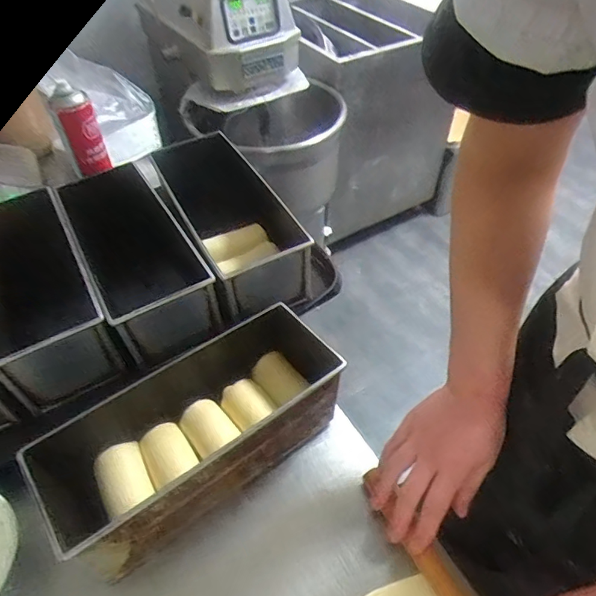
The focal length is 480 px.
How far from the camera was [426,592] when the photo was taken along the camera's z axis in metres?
0.496

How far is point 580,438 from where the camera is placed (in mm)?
395

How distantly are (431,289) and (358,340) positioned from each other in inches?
20.59

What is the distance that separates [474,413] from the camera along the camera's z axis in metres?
0.518

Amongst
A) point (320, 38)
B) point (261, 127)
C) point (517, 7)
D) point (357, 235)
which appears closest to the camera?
point (517, 7)

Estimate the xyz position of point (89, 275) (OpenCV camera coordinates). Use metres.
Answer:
(-0.247, -0.027, 0.565)

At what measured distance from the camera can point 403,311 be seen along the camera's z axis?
2.015 meters

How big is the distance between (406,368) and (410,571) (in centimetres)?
135.6

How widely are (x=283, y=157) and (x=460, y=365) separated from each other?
934 millimetres

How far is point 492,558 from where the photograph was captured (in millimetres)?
569

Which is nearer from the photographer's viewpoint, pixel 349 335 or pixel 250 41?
pixel 250 41

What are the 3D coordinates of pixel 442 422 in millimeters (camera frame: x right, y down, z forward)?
(161, 139, 534)

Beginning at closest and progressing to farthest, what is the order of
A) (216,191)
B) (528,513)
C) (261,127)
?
(528,513), (216,191), (261,127)

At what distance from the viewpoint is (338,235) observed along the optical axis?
6.941 feet

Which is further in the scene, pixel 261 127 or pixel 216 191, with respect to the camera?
pixel 261 127

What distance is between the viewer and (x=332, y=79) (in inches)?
57.26

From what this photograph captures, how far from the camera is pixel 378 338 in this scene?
6.167ft

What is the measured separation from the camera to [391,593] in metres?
0.497

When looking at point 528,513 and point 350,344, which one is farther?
point 350,344

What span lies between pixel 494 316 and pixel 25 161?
88.3cm

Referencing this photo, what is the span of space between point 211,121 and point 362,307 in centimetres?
95.9

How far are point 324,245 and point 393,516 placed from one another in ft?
5.186

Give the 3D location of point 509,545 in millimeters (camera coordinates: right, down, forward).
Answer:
(242, 283, 547)
